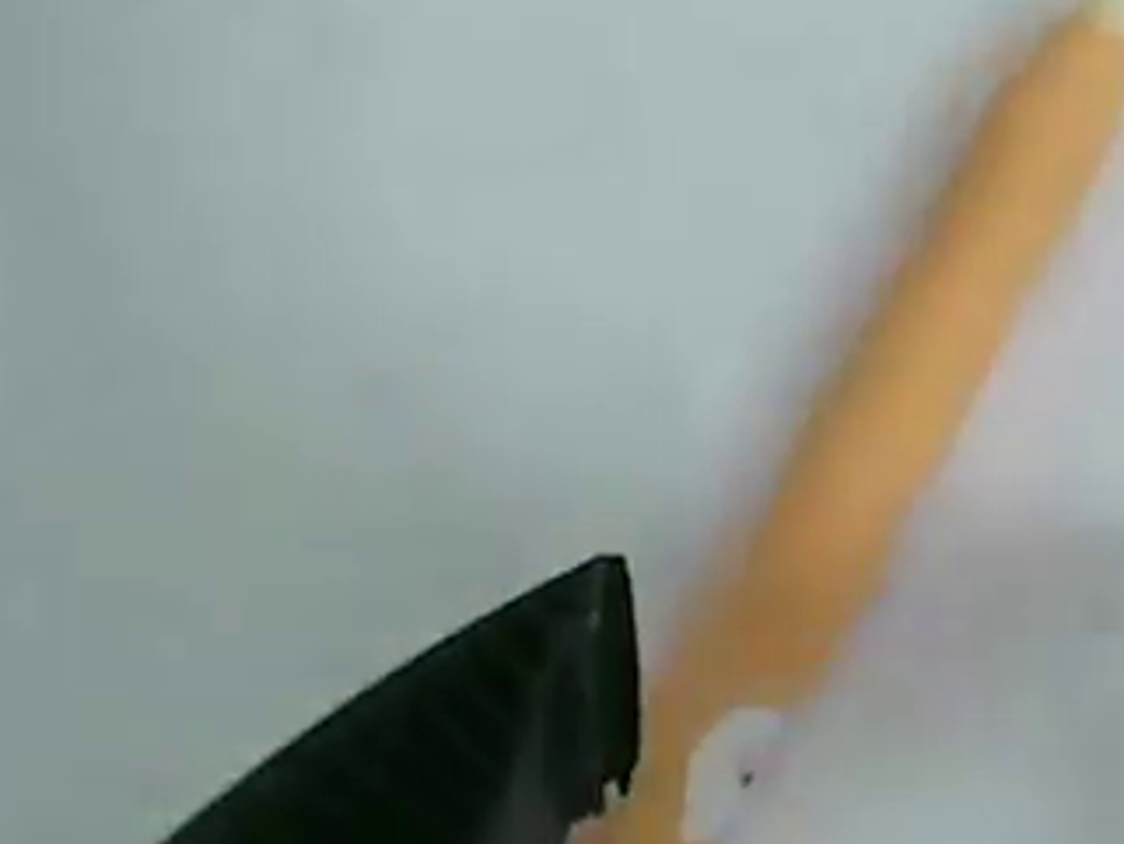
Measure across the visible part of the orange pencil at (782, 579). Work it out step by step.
True size ≈ 1.4 cm
Opposite edges: (734, 554), (858, 618)
Apparent size = √((858 - 734)² + (618 - 554)²) = 140 px
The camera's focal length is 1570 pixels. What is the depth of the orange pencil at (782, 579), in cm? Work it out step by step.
Distance from the camera = focal length · true size / apparent size = 1570 · 1.4 / 140 = 15.7 cm
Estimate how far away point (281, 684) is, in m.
0.168
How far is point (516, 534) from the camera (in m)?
0.163
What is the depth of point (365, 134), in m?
0.168
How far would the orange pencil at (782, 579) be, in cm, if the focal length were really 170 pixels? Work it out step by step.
Distance from the camera = focal length · true size / apparent size = 170 · 1.4 / 140 = 1.7 cm
